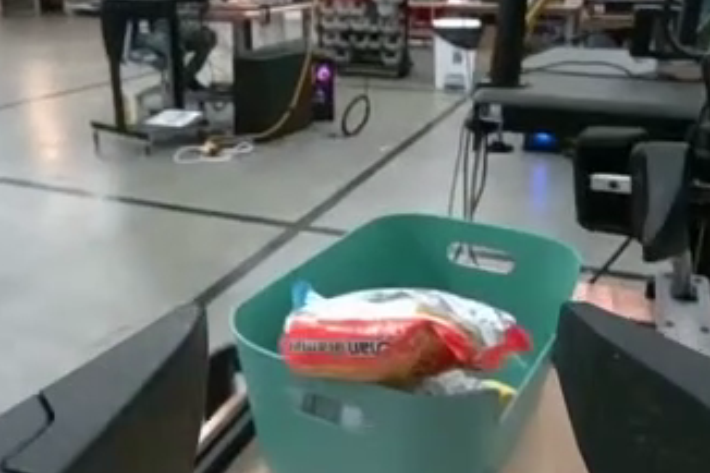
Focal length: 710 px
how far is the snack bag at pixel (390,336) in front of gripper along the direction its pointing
223 millimetres.
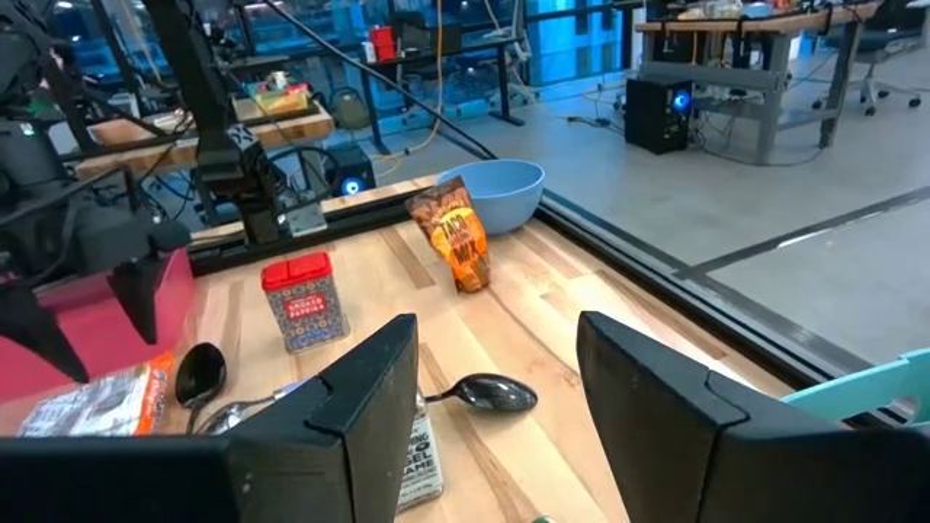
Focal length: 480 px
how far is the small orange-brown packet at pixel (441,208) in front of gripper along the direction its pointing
400 millimetres.
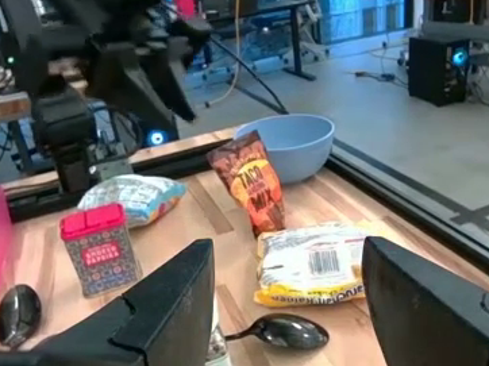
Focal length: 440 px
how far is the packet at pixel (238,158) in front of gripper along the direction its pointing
399 millimetres.
